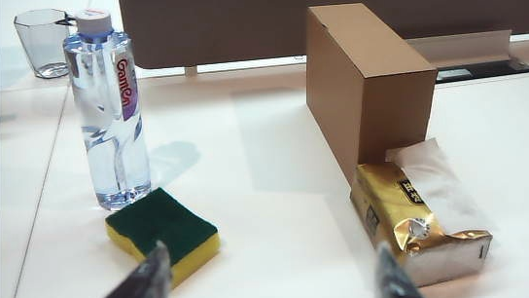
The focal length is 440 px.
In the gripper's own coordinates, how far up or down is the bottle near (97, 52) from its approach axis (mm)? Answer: Down: 99 mm.
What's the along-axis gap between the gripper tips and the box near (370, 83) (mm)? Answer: ~364 mm.
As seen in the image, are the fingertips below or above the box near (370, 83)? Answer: Below.
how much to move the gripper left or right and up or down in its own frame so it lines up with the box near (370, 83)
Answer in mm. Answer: Right: 67 mm, down: 153 mm.
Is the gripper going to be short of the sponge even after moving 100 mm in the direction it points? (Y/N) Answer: Y.
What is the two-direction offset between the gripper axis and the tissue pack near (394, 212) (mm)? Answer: Right: 90 mm, down: 261 mm.
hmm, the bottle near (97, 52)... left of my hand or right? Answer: Left.
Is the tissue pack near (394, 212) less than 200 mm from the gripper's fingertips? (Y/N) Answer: N.
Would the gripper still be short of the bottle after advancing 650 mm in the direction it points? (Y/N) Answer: N.
